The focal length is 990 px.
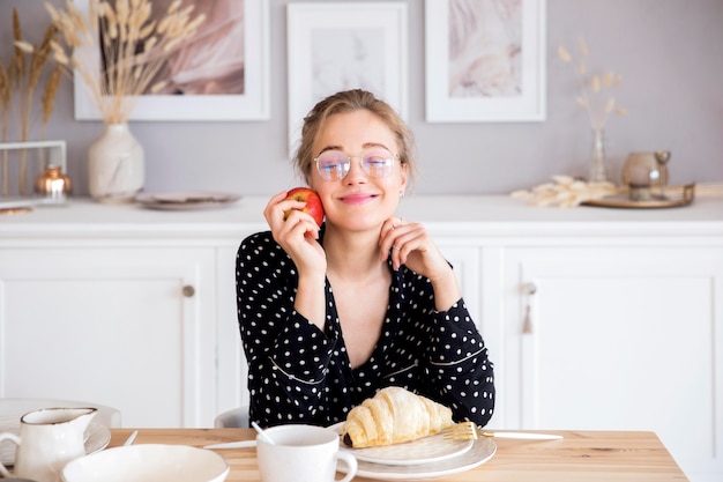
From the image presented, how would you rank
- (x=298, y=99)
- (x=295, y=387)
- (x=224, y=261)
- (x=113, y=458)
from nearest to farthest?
(x=113, y=458) < (x=295, y=387) < (x=224, y=261) < (x=298, y=99)

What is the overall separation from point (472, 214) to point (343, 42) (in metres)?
0.76

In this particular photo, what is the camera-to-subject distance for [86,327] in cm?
269

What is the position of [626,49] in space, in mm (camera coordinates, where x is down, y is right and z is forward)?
(-609, 842, 3139)

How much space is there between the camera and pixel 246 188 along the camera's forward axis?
3.21 metres

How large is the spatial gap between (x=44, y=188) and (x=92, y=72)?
0.43 meters

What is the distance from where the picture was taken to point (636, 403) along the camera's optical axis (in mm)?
2693

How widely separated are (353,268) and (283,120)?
1411 mm

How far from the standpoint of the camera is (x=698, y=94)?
315cm

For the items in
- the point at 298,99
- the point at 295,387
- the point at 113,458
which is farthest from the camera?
the point at 298,99

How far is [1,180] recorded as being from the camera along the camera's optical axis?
10.5 feet

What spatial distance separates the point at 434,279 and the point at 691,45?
1818mm

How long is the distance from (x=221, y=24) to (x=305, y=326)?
1.76 m

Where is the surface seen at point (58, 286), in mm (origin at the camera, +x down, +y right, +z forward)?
(122, -820, 2674)

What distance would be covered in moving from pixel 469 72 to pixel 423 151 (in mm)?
291

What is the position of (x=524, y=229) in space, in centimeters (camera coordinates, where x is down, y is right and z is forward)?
(-3, 43, 262)

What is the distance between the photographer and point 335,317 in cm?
176

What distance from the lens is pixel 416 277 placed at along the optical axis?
185 centimetres

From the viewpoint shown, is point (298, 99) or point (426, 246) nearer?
point (426, 246)

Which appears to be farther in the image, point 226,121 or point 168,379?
point 226,121

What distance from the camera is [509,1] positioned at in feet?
10.2

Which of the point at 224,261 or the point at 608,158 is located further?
the point at 608,158

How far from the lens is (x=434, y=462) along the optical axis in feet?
4.14
